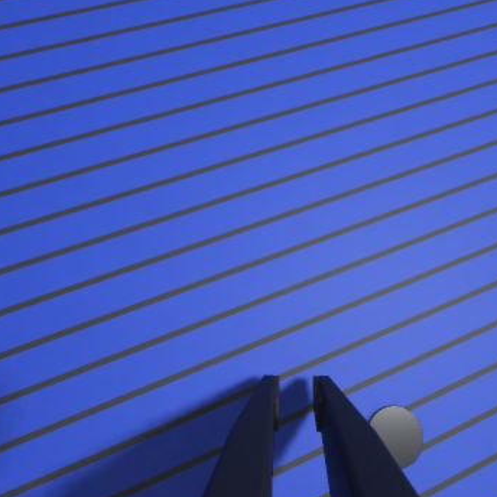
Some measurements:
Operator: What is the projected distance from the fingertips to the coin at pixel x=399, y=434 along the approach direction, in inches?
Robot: Around 0.2 in to go.
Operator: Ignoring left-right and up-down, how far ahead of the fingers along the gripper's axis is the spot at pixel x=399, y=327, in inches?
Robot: Roughly 1.0 in ahead of the tips.
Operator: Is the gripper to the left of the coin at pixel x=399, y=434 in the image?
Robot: Yes
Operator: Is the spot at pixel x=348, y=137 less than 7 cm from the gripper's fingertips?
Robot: No
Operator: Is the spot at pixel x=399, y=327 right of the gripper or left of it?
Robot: Right!
